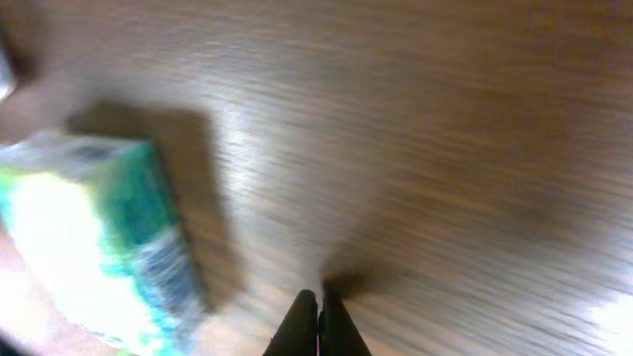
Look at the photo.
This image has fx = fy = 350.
depth at the spot at column 207, row 209 = 4.0 inches
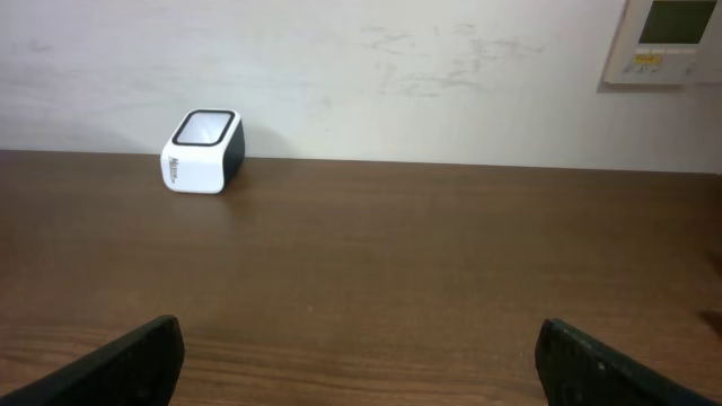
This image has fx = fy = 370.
depth at the spot at column 540, row 256 = 15.9 inches
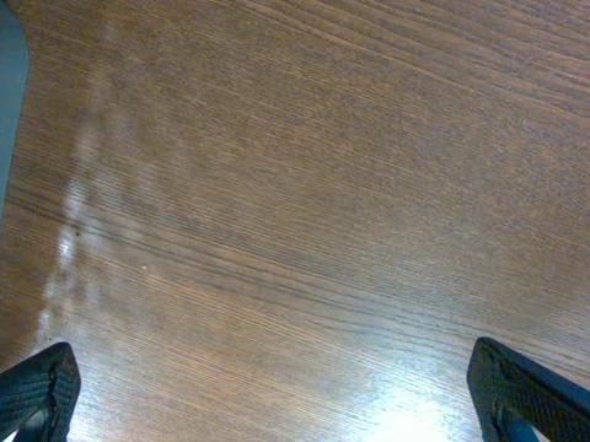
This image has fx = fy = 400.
depth at the spot at column 289, row 162 = 9.7 inches
